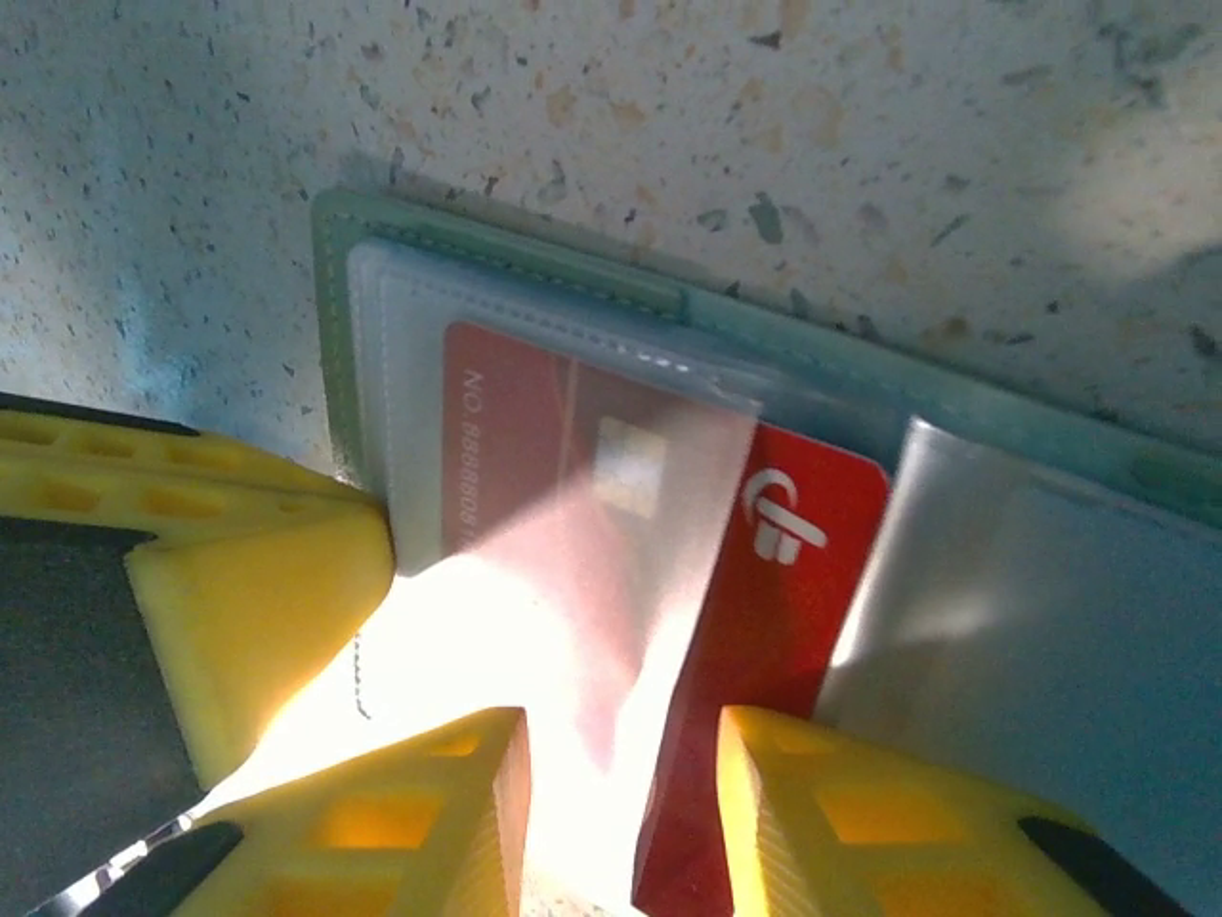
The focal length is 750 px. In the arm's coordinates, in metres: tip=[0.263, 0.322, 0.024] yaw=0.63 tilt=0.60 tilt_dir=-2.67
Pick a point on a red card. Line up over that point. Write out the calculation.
Red card: pixel (783, 593)
Spot straight below the gripper: (656, 710)
Gap right in the image ≈ 0.017 m
Gap up in the image ≈ 0.023 m
Image right, in the arm's axes = (cos(yaw), sin(yaw)) = (cos(0.63), sin(0.63)) = (0.808, 0.589)
Image up, in the arm's axes = (-sin(yaw), cos(yaw)) = (-0.589, 0.808)
Move = gap right * image right + gap up * image up = 0.017 * (0.808, 0.589) + 0.023 * (-0.589, 0.808) = (0.000, 0.029) m
New position = tip + move = (0.263, 0.322) + (0.000, 0.029) = (0.263, 0.351) m
Length of the move = sqrt(0.000^2 + 0.029^2) = 0.029 m
Lined up before the move (within 0.02 m)? 0.029 >= 0.02, so no
